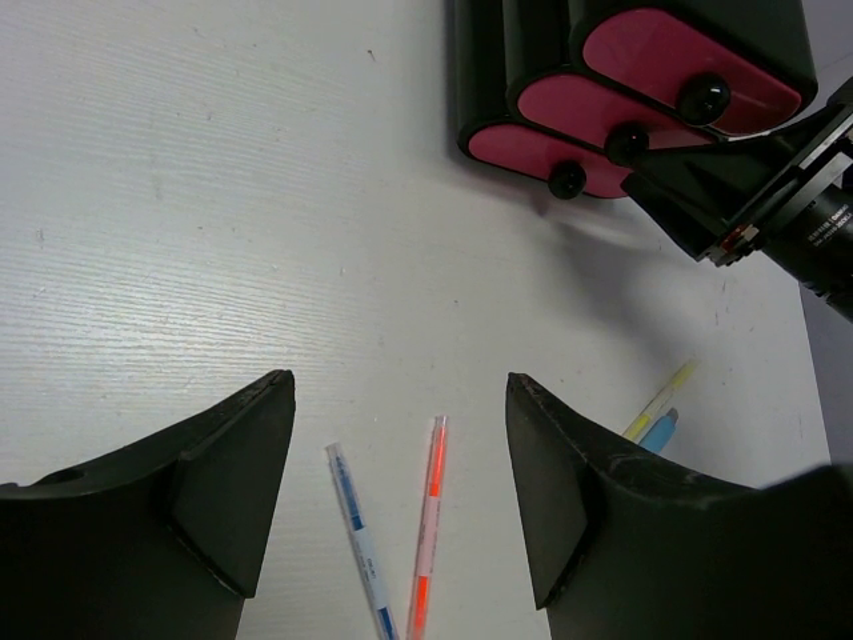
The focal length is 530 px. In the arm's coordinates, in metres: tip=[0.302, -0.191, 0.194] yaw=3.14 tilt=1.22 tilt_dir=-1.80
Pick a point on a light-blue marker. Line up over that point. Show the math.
Light-blue marker: pixel (360, 536)
Where the gripper would land: (245, 427)
Gap right in the picture: about 0.072 m
Gap up in the picture: about -0.062 m
Picture right, in the arm's axes = (cos(yaw), sin(yaw)) = (cos(3.14), sin(3.14)) = (-1.000, 0.002)
Picture up, in the arm's axes = (-sin(yaw), cos(yaw)) = (-0.002, -1.000)
Move = gap right * picture right + gap up * picture up = 0.072 * (-1.000, 0.002) + (-0.062) * (-0.002, -1.000) = (-0.072, 0.062) m
Goal = tip + move = (0.302, -0.191) + (-0.072, 0.062) = (0.230, -0.129) m
Distance to move = sqrt((-0.072)^2 + 0.062^2) = 0.095 m
Already lined up (within 0.02 m)? 0.095 >= 0.02, so no
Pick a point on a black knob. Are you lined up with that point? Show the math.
Black knob: pixel (707, 94)
Where the gripper would land: (245, 427)
Gap right in the picture: about 0.213 m
Gap up in the picture: about 0.194 m
Picture right, in the arm's axes = (cos(yaw), sin(yaw)) = (cos(3.14), sin(3.14)) = (-1.000, 0.002)
Picture up, in the arm's axes = (-sin(yaw), cos(yaw)) = (-0.002, -1.000)
Move = gap right * picture right + gap up * picture up = 0.213 * (-1.000, 0.002) + 0.194 * (-0.002, -1.000) = (-0.213, -0.194) m
Goal = tip + move = (0.302, -0.191) + (-0.213, -0.194) = (0.089, -0.385) m
Distance to move = sqrt((-0.213)^2 + (-0.194)^2) = 0.288 m
Lined up (within 0.02 m)? 0.288 >= 0.02, so no
